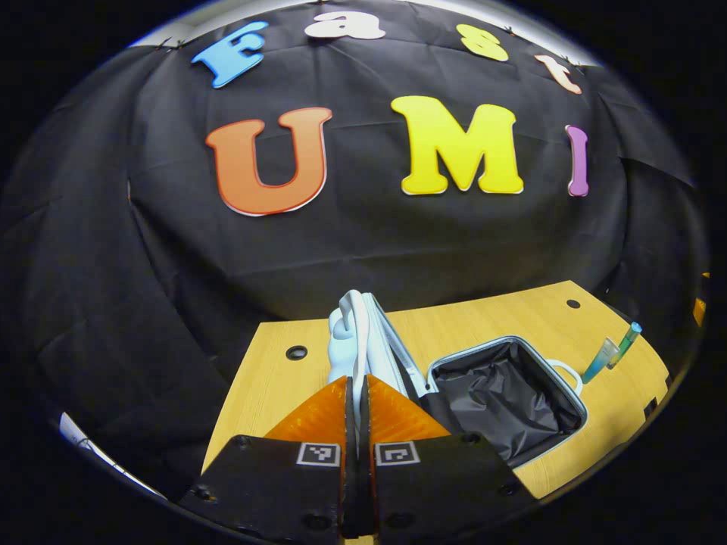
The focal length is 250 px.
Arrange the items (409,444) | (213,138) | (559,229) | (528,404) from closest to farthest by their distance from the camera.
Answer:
(409,444) < (528,404) < (213,138) < (559,229)

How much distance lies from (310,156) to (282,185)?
0.105 metres

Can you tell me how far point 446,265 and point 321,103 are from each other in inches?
23.15

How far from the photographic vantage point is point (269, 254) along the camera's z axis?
1.943 ft

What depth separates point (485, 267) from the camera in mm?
656

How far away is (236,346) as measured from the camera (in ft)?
2.303

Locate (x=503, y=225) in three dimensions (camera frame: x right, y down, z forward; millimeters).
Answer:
(399, -155, 595)

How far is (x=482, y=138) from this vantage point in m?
0.486

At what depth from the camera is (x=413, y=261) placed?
0.631 meters

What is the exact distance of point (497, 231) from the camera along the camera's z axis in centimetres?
60.3

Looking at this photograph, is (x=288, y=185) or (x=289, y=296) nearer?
(x=288, y=185)

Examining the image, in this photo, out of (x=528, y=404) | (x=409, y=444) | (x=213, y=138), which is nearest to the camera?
(x=409, y=444)

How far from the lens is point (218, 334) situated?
670 millimetres

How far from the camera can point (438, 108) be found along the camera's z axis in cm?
45.2

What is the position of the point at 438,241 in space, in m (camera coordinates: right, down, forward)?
(0.195, -0.092, 0.609)

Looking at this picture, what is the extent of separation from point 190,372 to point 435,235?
88.6 cm

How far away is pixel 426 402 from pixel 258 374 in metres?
0.359

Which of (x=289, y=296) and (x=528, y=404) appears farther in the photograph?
(x=289, y=296)

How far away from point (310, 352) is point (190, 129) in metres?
0.744

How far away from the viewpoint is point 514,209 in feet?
1.891

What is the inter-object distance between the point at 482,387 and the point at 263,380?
44.5cm

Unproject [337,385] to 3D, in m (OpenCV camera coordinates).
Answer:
(-0.014, 0.071, 0.120)
